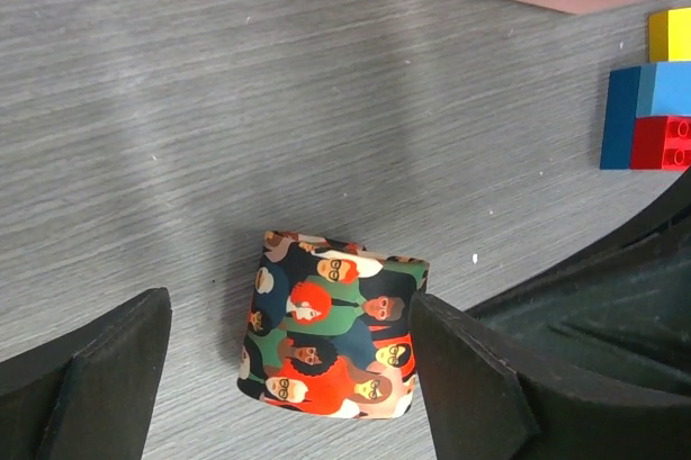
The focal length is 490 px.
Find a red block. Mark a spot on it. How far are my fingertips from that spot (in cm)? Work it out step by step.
Where the fingertips would meet: pixel (285, 299), depth: about 14.9 cm
Red block: pixel (672, 137), depth: about 28.6 cm
Forward = object depth - fingertip depth = 28.6 - 14.9 = 13.7 cm
Right of the fingertips: about 22.7 cm
Down from the fingertips: about -7.9 cm
Straight-line distance = sqrt(forward^2 + right^2 + down^2) = sqrt(13.7^2 + 22.7^2 + (-7.9)^2) = 27.7 cm
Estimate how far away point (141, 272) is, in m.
0.221
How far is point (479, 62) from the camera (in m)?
0.275
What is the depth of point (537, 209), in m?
0.306
